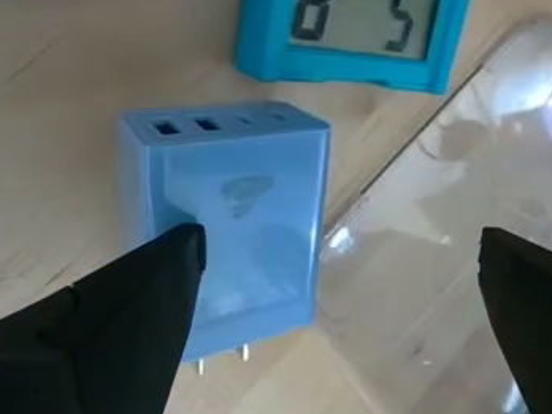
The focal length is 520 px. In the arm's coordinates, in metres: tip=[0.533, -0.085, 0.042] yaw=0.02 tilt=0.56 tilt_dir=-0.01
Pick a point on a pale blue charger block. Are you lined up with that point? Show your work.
Pale blue charger block: pixel (229, 224)
Spot straight below the gripper: (301, 221)
Offset right in the image ≈ -0.019 m
Offset up in the image ≈ 0.005 m
Image right, in the arm's axes = (cos(yaw), sin(yaw)) = (cos(0.02), sin(0.02)) = (1.000, 0.020)
Image up, in the arm's axes = (-sin(yaw), cos(yaw)) = (-0.020, 1.000)
Move = offset right × image right + offset up × image up = -0.019 × (1.000, 0.020) + 0.005 × (-0.020, 1.000) = (-0.019, 0.005) m
New position = tip + move = (0.533, -0.085) + (-0.019, 0.005) = (0.514, -0.080) m
Distance to move = √((-0.019)² + 0.005²) = 0.01965 m
Lined up (within 0.02 m)? 0.01965 < 0.02, so yes
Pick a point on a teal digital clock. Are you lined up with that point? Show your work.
Teal digital clock: pixel (356, 10)
Spot straight below the gripper: (301, 221)
Offset right in the image ≈ 0.026 m
Offset up in the image ≈ 0.045 m
Image right, in the arm's axes = (cos(yaw), sin(yaw)) = (cos(0.02), sin(0.02)) = (1.000, 0.020)
Image up, in the arm's axes = (-sin(yaw), cos(yaw)) = (-0.020, 1.000)
Move = offset right × image right + offset up × image up = 0.026 × (1.000, 0.020) + 0.045 × (-0.020, 1.000) = (0.025, 0.046) m
New position = tip + move = (0.533, -0.085) + (0.025, 0.046) = (0.558, -0.039) m
Distance to move = √(0.025² + 0.046²) = 0.052 m
Lined up (within 0.02 m)? 0.052 ≥ 0.02, so no
